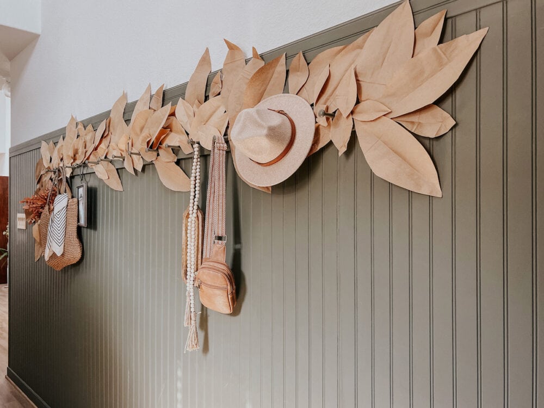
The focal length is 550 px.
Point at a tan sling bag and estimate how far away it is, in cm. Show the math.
Position in the image: (216, 239)
Edge pixels: (216, 136), (216, 311)
Apparent size = 311 - 136 = 175 px
Actual size ≈ 63.2 cm
Distance from the camera = focal length × actual size / apparent size = 550 × 63.2 / 175 = 198.6 cm
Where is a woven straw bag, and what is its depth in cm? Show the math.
Position in the image: (69, 234)
Edge pixels: (63, 172), (64, 266)
Apparent size = √((64 - 63)² + (266 - 172)²) = 94 px
Actual size ≈ 51.0 cm
Distance from the camera = focal length × actual size / apparent size = 550 × 51.0 / 94 = 298.4 cm
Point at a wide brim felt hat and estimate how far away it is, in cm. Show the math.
Position in the image: (293, 152)
Edge pixels: (245, 179), (304, 100)
Apparent size = √((304 - 245)² + (179 - 100)²) = 99 px
Actual size ≈ 31.7 cm
Distance from the camera = focal length × actual size / apparent size = 550 × 31.7 / 99 = 176.1 cm
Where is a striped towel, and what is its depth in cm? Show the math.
Position in the image: (57, 227)
Edge pixels: (47, 260), (62, 194)
Apparent size = √((62 - 47)² + (260 - 194)²) = 68 px
Actual size ≈ 36.2 cm
Distance from the camera = focal length × actual size / apparent size = 550 × 36.2 / 68 = 292.8 cm
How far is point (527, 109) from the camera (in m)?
1.393
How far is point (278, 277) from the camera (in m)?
1.886
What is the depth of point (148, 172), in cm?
245.4
